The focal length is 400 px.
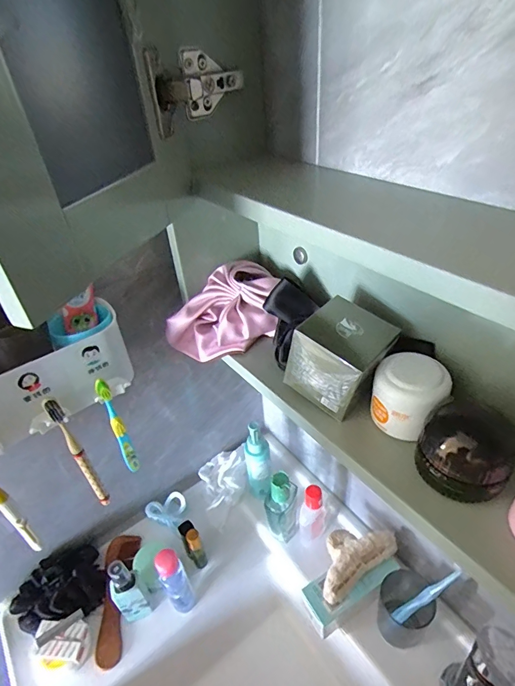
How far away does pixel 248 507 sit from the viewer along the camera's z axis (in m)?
0.660

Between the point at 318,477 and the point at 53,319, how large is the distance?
0.481m

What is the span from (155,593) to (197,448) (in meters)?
0.214

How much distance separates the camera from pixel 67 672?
1.645ft

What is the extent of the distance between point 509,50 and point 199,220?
32.3cm

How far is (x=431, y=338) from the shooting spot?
0.355m

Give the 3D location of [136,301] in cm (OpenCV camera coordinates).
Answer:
(-14.6, -5.0, 48.9)

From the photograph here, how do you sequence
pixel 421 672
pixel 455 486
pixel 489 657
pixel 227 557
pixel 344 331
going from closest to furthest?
1. pixel 455 486
2. pixel 344 331
3. pixel 489 657
4. pixel 421 672
5. pixel 227 557

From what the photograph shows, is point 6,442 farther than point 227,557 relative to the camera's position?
No

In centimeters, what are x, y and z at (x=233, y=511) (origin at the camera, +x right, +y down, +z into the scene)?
(-3.8, 27.4, 65.6)

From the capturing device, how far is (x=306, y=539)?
607 millimetres

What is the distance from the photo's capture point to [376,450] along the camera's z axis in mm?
361

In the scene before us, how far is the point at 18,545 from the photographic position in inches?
22.26

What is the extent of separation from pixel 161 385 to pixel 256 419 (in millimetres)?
234

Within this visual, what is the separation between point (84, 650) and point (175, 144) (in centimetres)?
61.4

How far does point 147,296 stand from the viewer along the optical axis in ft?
1.615

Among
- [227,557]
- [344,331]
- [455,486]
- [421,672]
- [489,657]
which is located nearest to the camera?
[455,486]

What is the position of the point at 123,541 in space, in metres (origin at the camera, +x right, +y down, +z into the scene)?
(-0.210, 0.310, 0.631)

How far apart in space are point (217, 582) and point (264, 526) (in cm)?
10.5

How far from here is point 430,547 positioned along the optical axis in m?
0.525

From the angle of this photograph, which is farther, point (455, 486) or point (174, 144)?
point (174, 144)

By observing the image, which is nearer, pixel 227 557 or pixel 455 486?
pixel 455 486

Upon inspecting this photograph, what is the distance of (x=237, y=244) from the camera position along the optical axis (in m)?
0.584
